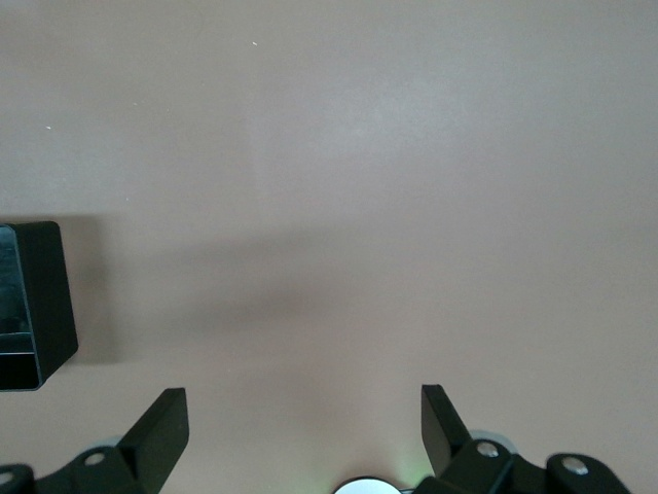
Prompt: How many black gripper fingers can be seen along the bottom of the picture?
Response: There are two black gripper fingers.

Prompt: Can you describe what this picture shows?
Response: A plain beige-grey surface with a black box-like object at the left edge, black gripper fingers at the bottom, and part of a round white object between them.

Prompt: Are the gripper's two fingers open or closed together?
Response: Open, spread apart

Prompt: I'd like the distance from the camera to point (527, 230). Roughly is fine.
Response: roughly 612mm

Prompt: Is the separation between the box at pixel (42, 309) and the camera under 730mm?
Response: yes

